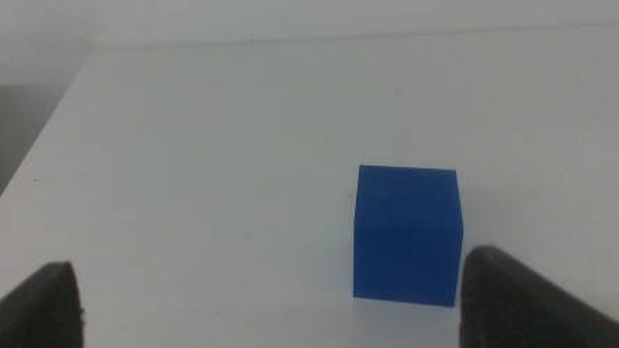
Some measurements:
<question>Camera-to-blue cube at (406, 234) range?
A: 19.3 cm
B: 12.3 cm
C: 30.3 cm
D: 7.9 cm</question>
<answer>C</answer>
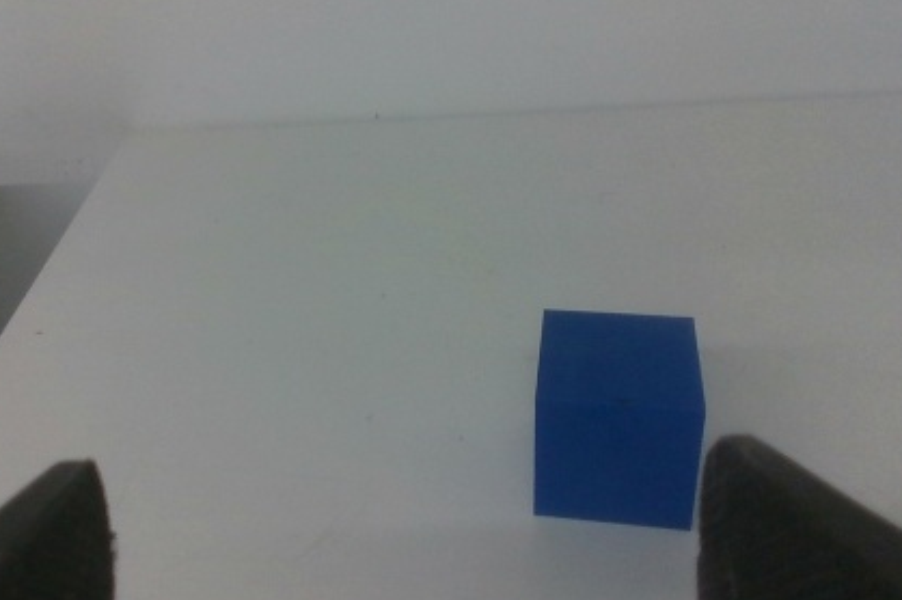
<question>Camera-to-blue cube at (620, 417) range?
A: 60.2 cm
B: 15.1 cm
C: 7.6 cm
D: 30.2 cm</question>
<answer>D</answer>
